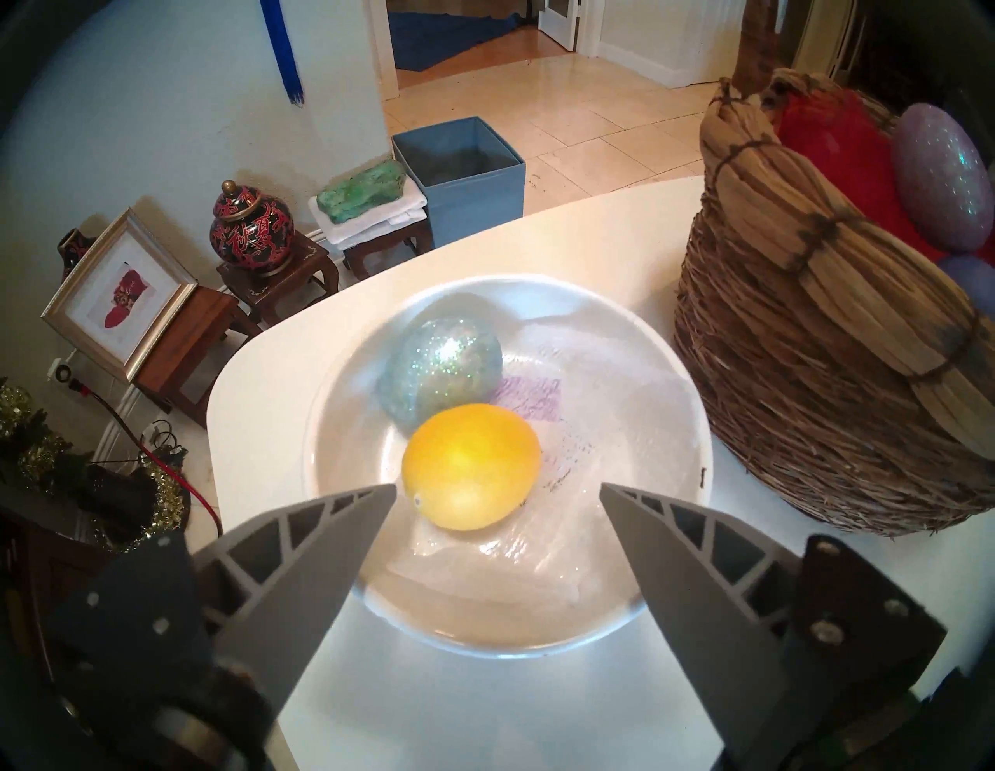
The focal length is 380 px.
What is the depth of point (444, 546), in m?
0.141
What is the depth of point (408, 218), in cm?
102.8
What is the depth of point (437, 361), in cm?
14.2
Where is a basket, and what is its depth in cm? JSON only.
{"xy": [798, 410], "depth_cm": 11.8}
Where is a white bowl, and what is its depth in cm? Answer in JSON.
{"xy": [676, 376], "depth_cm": 13.4}
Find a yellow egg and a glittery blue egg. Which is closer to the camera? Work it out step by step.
Yellow egg: pixel (470, 467), depth ~ 11.7 cm
Glittery blue egg: pixel (442, 365), depth ~ 14.1 cm
Depths: 11.7 < 14.1
Answer: yellow egg
